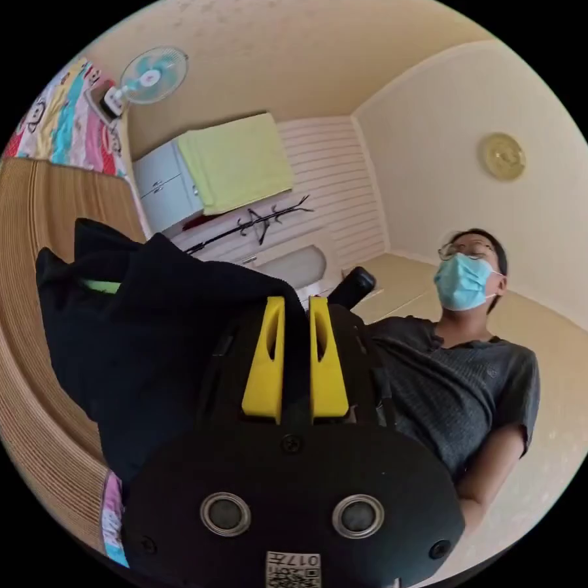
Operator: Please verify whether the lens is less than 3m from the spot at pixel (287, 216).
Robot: yes
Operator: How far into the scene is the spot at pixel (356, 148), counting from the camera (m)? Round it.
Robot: Approximately 2.1m.
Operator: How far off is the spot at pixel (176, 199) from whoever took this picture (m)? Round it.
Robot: Maybe 1.6m.
